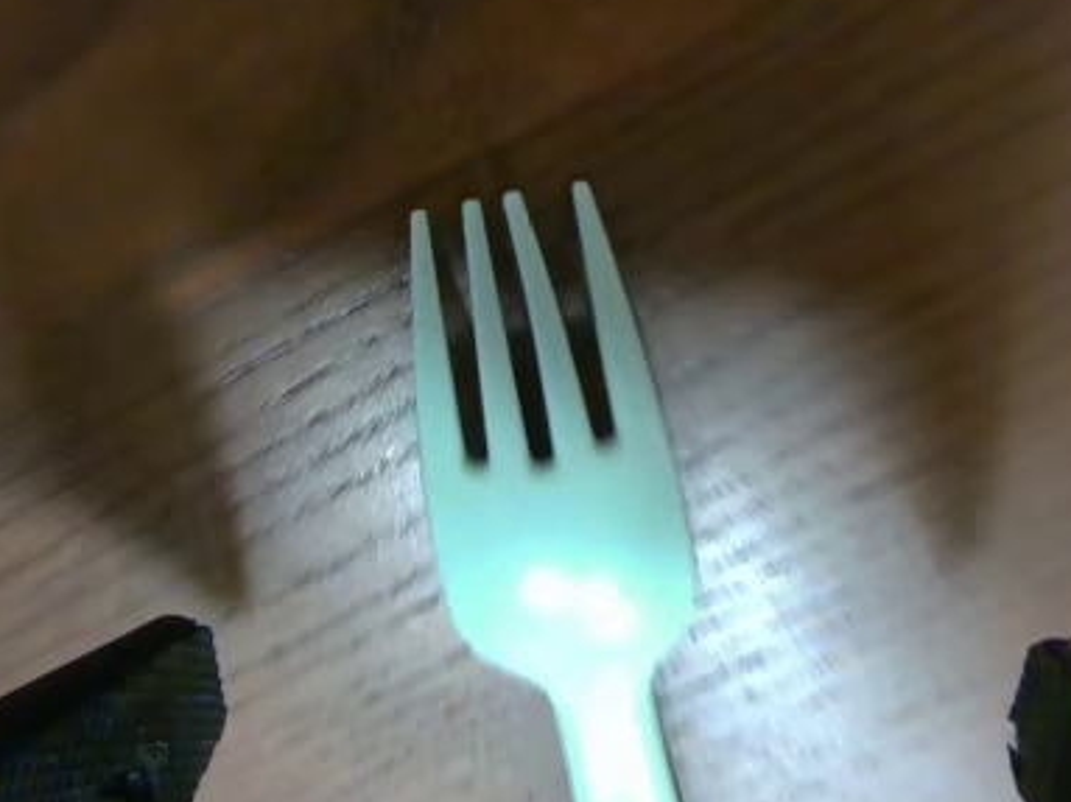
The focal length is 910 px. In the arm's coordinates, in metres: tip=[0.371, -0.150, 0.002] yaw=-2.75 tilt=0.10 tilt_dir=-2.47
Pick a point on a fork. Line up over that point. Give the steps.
Fork: at (557, 529)
Spot straight below the gripper: (606, 691)
Gap right in the picture ≈ -0.005 m
Gap up in the picture ≈ 0.022 m
Picture right, in the arm's axes = (cos(yaw), sin(yaw)) = (cos(-2.75), sin(-2.75)) = (-0.924, -0.382)
Picture up, in the arm's axes = (-sin(yaw), cos(yaw)) = (0.382, -0.924)
Move = gap right * picture right + gap up * picture up = -0.005 * (-0.924, -0.382) + 0.022 * (0.382, -0.924) = (0.013, -0.018) m
Goal = tip + move = (0.371, -0.150) + (0.013, -0.018) = (0.384, -0.168) m
Distance to move = sqrt(0.013^2 + (-0.018)^2) = 0.022 m
Lined up already (within 0.02 m)? 0.022 >= 0.02, so no
